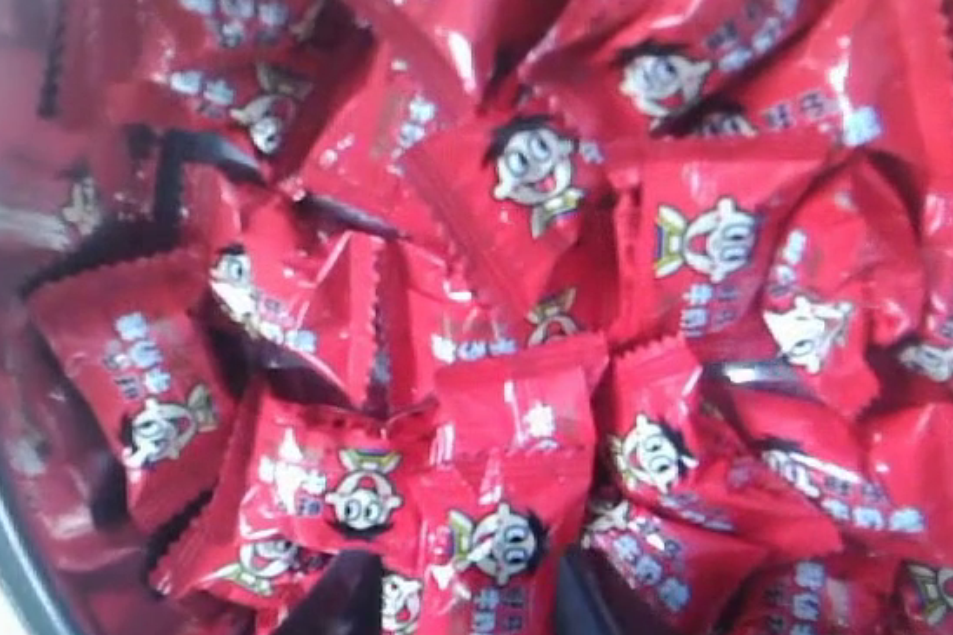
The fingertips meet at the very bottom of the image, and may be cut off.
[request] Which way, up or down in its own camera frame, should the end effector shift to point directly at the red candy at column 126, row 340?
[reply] Up
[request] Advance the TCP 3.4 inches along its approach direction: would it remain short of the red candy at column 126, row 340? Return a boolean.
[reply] False
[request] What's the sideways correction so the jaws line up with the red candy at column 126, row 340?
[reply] Left 2.2 inches
